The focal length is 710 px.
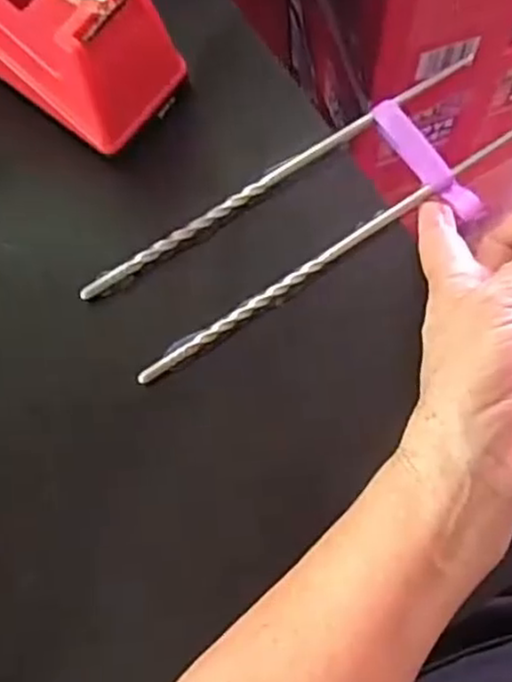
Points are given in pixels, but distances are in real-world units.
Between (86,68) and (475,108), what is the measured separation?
1.341ft

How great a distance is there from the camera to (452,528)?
10.16 inches

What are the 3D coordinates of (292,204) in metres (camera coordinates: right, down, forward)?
(0.019, -0.065, 0.357)

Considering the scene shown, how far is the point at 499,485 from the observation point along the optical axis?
10.25 inches

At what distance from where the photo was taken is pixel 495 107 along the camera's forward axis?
0.652m

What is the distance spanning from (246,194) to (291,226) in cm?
2.6

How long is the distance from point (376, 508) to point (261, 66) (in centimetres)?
23.3

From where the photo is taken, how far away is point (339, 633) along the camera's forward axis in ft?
0.802

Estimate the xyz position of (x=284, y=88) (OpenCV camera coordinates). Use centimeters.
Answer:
(1.6, -12.4, 37.4)

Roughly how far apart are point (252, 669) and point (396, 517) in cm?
7.7

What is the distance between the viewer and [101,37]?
321 mm

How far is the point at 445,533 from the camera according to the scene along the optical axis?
0.846 feet

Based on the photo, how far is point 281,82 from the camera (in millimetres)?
376

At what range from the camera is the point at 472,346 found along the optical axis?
26.5cm

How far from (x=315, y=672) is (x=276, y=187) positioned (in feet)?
0.736

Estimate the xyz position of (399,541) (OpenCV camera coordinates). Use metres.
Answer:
(0.054, 0.075, 0.257)

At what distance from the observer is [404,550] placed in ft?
0.837
